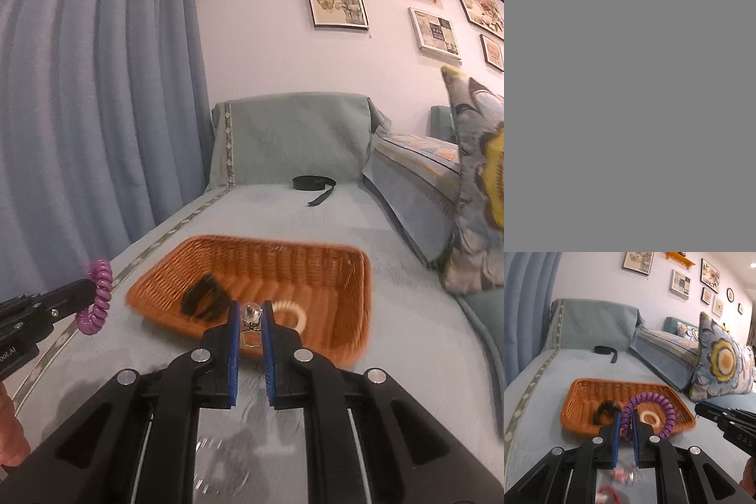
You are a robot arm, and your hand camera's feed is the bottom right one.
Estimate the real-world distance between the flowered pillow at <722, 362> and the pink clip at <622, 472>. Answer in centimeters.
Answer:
My estimate is 51.9 cm.
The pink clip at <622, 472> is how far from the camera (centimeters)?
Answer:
I'd say 18.4 cm.
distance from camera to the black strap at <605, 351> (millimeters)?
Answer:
Approximately 988 mm.
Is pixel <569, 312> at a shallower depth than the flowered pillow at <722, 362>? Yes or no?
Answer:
No.
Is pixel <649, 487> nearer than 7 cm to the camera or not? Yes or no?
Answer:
No.
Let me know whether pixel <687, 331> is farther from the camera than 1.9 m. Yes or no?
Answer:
No.
